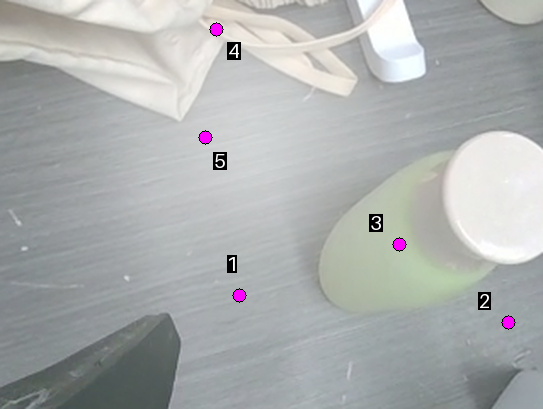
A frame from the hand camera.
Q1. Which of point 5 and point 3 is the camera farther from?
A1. point 5

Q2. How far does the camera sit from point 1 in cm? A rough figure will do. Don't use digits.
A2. thirty-nine centimetres

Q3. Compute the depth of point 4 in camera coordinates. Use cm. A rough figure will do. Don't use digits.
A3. thirty-nine centimetres

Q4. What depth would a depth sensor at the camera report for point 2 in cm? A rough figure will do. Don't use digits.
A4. forty-one centimetres

